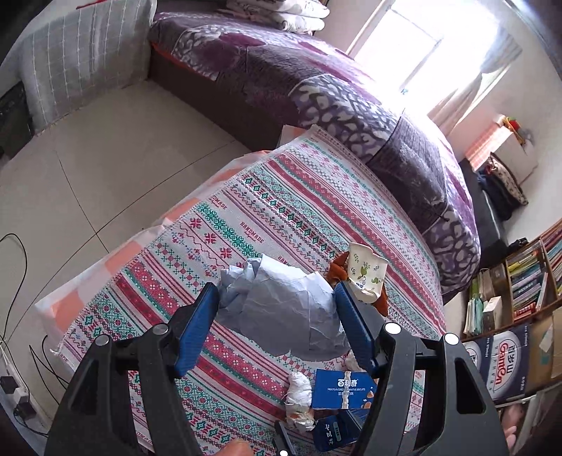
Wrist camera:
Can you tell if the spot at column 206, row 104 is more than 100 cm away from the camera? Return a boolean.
False

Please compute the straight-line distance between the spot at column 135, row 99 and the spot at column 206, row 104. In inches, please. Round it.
15 in

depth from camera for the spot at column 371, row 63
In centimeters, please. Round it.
174 cm

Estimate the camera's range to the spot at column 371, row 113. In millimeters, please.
528 mm

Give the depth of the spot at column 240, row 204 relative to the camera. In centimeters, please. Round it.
32 cm

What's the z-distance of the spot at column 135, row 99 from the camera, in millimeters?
687 mm

